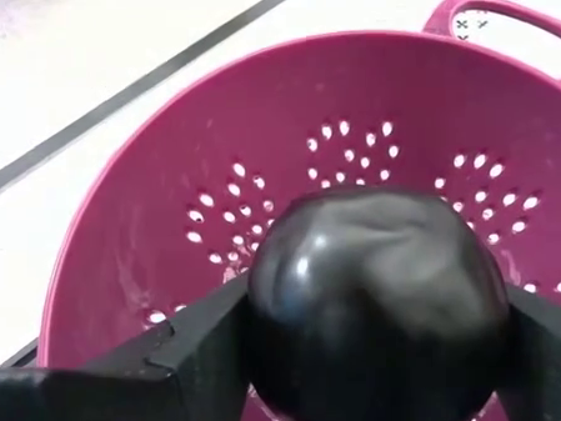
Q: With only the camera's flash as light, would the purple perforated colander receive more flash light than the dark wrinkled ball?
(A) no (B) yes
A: (A)
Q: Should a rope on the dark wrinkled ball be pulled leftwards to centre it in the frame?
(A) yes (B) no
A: (A)
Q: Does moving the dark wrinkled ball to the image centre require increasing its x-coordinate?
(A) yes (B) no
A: (B)
